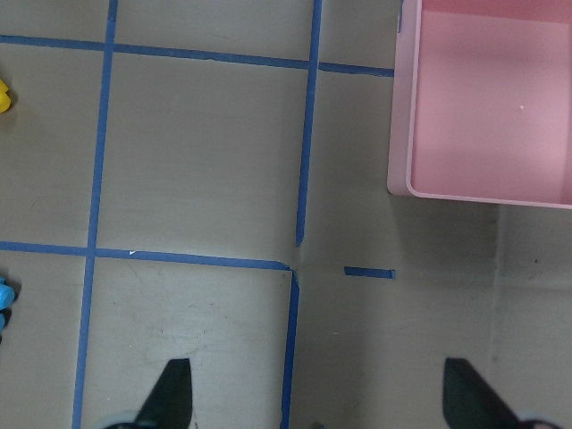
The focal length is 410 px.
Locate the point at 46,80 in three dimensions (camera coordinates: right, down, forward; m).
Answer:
(-0.282, -0.158, 0.483)

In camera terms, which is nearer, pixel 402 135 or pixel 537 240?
pixel 402 135

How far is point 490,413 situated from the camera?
112 mm

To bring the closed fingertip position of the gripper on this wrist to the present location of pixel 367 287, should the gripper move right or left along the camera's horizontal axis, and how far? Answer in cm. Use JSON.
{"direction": "right", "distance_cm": 8.2}

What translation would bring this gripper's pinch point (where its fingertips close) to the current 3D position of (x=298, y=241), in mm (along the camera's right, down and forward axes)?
(-1, -27, 329)

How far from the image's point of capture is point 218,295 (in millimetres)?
485

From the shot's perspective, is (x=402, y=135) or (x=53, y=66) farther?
(x=53, y=66)

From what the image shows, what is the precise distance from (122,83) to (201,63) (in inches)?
3.73

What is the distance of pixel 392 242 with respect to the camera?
0.492 meters

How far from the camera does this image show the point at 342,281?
49.0 cm

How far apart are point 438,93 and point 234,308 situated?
351 mm

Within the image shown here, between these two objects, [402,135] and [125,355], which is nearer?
[402,135]

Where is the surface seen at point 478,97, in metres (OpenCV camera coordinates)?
(0.227, -0.141, 0.494)

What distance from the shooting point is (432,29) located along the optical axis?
49.4cm

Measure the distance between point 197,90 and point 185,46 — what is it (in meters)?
0.055

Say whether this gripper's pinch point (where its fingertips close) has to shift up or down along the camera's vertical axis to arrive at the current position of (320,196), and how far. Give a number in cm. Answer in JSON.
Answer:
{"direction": "up", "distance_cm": 8.1}

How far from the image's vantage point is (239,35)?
490 mm

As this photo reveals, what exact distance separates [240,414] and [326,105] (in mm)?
376

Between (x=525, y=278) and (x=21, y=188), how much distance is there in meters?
0.604

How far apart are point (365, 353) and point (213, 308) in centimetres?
18.6

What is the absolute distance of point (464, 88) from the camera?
494 mm

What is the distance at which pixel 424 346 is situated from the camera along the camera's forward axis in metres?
0.492

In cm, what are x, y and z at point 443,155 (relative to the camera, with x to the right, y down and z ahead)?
(18.5, -7.2, 49.3)

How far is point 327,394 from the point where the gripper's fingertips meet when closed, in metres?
0.363

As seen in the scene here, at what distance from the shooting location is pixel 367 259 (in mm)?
491
